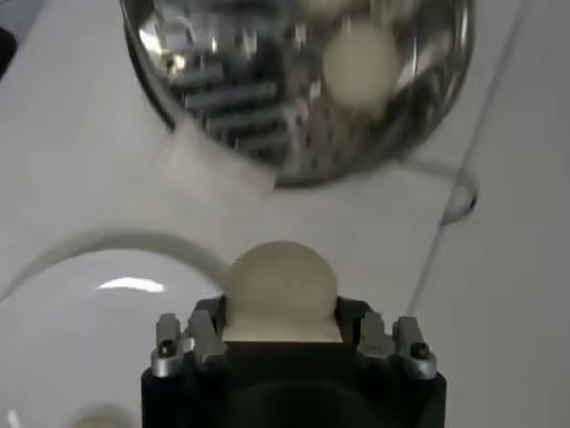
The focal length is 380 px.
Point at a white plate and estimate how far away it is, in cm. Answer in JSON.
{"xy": [61, 356], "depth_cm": 43.2}
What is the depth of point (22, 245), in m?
0.429
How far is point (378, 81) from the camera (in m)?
0.339
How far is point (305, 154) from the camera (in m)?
0.362
